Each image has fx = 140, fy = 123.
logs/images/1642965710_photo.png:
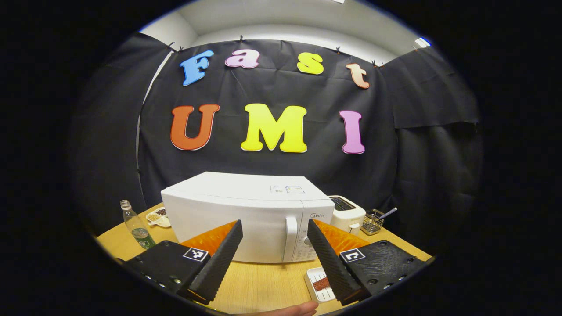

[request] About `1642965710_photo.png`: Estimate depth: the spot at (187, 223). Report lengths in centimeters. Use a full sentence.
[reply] The spot at (187, 223) is at a depth of 23.1 cm.
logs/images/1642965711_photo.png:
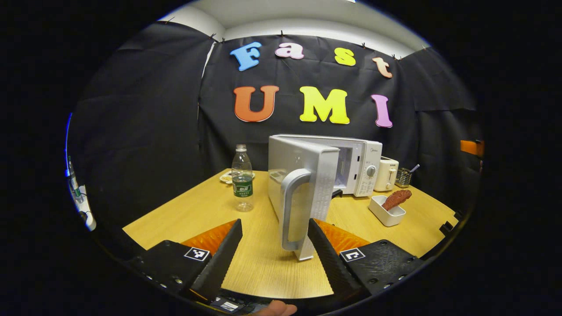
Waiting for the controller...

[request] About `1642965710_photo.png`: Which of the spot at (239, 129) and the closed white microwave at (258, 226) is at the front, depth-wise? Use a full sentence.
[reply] Depth-wise, of the spot at (239, 129) and the closed white microwave at (258, 226), the nearer is the closed white microwave at (258, 226).
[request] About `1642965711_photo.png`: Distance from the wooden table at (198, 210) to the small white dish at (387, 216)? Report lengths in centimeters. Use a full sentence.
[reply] Taking depth into account, the small white dish at (387, 216) and the wooden table at (198, 210) are 55.1 cm apart.
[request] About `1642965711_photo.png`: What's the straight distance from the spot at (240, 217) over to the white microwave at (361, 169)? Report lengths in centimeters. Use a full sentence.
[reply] The distance separating the spot at (240, 217) and the white microwave at (361, 169) is roughly 43.4 cm.
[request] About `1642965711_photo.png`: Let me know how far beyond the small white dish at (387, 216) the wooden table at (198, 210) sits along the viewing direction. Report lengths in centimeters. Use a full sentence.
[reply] Relative to the small white dish at (387, 216), the wooden table at (198, 210) is further back by 7.9 cm.
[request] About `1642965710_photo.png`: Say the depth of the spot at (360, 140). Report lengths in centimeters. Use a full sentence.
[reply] From where the picture was taken, the spot at (360, 140) is about 72.0 cm away.
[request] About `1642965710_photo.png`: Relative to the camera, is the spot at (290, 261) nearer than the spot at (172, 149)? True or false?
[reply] True.
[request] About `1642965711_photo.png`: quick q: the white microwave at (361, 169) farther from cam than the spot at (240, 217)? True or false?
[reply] True.
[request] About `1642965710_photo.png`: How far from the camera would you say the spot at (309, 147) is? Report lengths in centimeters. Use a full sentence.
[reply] The spot at (309, 147) sits 74.0 cm from the camera.
